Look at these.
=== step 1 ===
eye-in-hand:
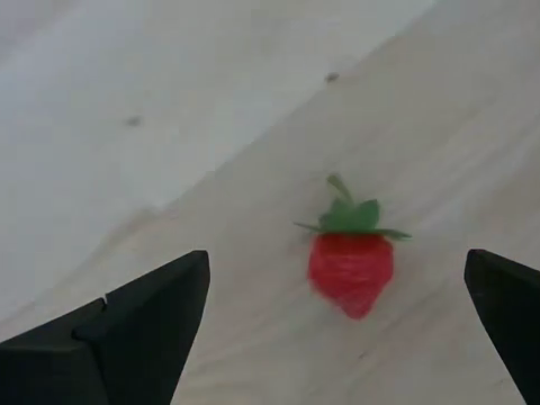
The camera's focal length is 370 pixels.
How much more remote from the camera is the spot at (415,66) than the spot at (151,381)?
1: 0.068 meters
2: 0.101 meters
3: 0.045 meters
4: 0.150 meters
1: 0.068 meters
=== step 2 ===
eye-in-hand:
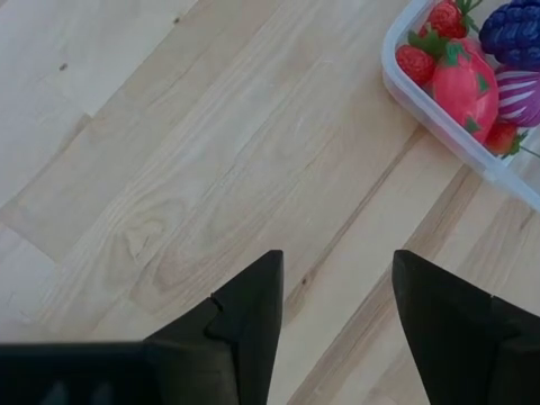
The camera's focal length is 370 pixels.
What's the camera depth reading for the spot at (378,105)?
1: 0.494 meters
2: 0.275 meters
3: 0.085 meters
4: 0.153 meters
2: 0.275 meters
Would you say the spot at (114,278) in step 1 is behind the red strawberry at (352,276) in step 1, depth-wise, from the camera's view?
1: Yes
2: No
1: Yes
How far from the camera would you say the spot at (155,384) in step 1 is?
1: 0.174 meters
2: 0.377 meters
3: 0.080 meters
3: 0.080 meters
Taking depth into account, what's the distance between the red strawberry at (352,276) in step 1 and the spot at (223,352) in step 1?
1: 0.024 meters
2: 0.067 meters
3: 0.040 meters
2: 0.067 meters
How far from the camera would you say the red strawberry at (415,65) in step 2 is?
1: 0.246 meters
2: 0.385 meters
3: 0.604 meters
1: 0.246 meters
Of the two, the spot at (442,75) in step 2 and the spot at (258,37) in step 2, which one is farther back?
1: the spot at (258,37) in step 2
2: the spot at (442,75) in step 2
1: the spot at (258,37) in step 2
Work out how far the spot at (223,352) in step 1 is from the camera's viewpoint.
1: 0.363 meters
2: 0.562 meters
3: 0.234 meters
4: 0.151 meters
4: 0.151 meters
